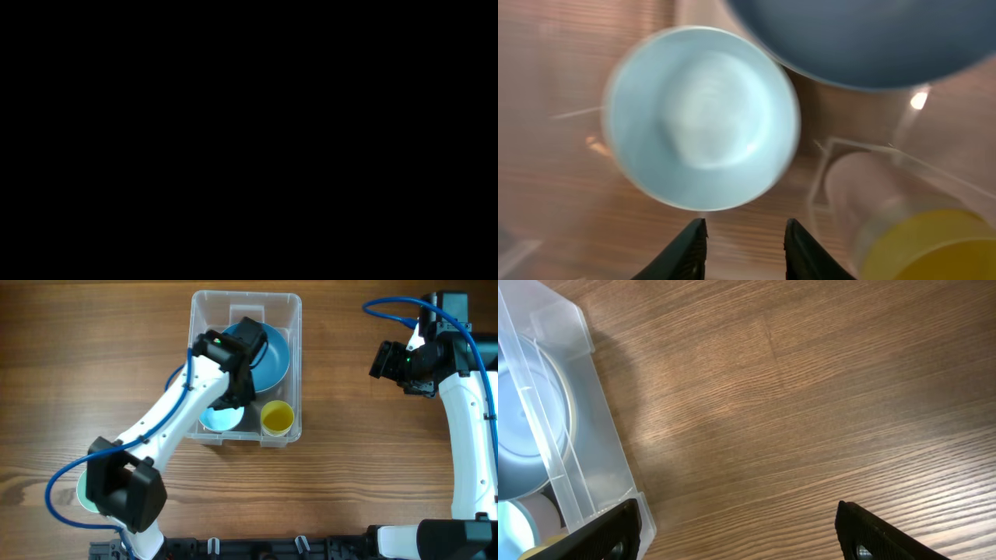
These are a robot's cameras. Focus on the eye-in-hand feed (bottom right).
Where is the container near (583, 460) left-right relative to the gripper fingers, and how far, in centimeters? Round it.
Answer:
Maybe 17 cm left.
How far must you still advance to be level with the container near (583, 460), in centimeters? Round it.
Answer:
Still 15 cm.
